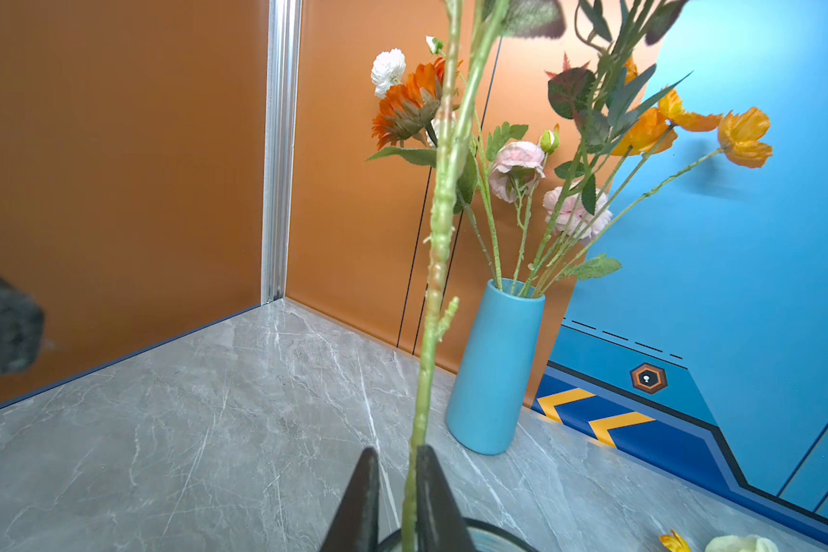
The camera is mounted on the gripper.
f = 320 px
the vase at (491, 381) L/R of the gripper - Right
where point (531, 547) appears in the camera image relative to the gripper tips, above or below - Below
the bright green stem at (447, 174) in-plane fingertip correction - Right: 18mm, up: 68mm
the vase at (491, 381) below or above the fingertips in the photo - Above
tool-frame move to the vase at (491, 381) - Right: 125mm, down: 208mm, forward: 247mm
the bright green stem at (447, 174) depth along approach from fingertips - 47mm
